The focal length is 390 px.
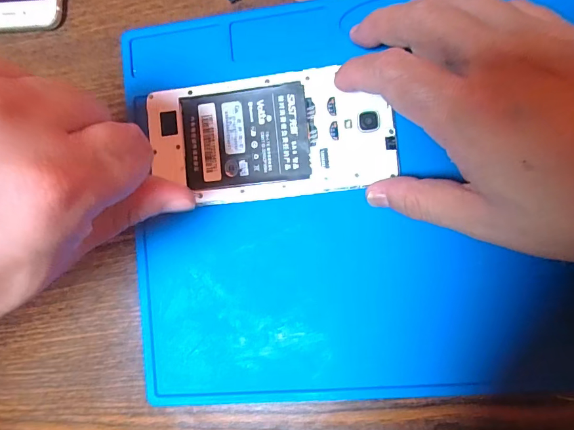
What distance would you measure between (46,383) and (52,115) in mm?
203

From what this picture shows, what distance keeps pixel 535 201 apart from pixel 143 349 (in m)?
0.218

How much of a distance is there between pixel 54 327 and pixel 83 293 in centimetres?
2.9

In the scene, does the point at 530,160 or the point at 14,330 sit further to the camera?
the point at 14,330

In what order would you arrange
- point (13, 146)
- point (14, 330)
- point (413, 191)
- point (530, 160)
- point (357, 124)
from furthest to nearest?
point (14, 330), point (357, 124), point (413, 191), point (530, 160), point (13, 146)

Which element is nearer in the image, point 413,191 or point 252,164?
point 413,191

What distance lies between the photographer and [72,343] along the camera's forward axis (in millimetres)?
245

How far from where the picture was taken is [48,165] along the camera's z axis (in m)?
0.107

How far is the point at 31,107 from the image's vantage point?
0.113 m

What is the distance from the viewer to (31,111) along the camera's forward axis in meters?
0.112

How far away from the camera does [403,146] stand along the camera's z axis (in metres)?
0.218

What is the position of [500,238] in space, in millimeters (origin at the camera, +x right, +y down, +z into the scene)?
(92, 10, 168)

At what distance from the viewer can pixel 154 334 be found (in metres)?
0.235

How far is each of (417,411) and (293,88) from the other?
0.193 m

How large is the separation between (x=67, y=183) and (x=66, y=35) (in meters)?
0.197

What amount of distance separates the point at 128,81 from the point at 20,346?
7.13 inches

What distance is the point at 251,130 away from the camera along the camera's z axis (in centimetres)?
22.8

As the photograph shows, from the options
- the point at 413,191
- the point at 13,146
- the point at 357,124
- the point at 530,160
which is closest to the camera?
the point at 13,146

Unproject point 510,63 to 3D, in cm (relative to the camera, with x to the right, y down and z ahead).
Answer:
(8.8, -5.9, 15.3)

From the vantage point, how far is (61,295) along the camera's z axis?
0.805ft

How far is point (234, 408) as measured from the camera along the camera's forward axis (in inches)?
9.06

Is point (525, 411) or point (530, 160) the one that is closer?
point (530, 160)

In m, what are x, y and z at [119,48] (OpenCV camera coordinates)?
(-0.105, -0.105, 0.245)
